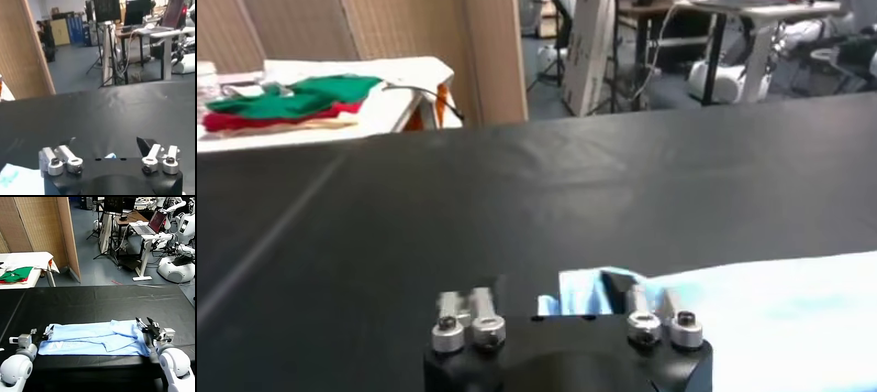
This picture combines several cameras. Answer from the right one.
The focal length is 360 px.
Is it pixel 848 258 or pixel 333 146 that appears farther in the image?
pixel 333 146

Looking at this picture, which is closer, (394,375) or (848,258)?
(394,375)

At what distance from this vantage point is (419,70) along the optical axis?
3.059ft

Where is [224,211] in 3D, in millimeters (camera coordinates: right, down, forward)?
(-336, 17, 388)

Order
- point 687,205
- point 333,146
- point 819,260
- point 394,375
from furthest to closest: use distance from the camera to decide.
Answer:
point 333,146
point 687,205
point 819,260
point 394,375

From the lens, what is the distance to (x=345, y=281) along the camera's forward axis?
291 millimetres

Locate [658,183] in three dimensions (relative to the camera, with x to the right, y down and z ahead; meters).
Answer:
(0.128, -0.013, 0.378)

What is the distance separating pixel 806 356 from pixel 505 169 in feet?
1.032

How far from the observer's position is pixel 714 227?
0.313 m

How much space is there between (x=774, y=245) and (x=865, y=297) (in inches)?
2.81

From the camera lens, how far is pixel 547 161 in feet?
1.420

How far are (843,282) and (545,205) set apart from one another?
237mm

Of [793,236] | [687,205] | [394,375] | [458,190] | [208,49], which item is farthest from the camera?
[208,49]

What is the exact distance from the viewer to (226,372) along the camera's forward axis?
0.230m

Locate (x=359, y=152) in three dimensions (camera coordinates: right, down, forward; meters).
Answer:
(-0.239, -0.059, 0.489)

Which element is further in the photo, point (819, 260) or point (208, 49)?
point (208, 49)

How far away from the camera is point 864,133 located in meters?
0.439

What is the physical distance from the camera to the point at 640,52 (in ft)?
7.048

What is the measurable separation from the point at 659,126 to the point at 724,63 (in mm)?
2923

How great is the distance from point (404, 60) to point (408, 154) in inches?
24.81

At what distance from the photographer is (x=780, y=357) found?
231 millimetres

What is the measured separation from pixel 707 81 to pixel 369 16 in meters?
1.989

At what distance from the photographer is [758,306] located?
24.9 centimetres
